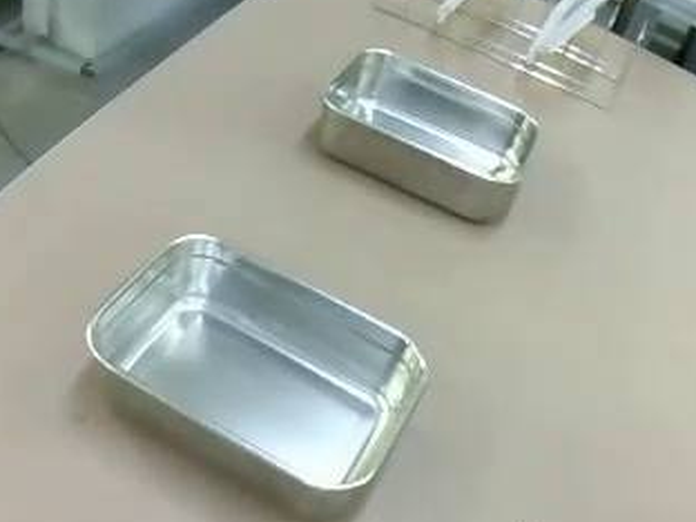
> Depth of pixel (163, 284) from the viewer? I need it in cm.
52.8 cm
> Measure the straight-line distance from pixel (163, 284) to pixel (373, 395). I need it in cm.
15.7 cm
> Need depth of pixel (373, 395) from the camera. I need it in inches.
20.6 in
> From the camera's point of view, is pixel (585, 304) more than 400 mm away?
yes
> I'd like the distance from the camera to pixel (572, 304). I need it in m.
0.647 m
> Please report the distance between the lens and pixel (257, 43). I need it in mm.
819 mm
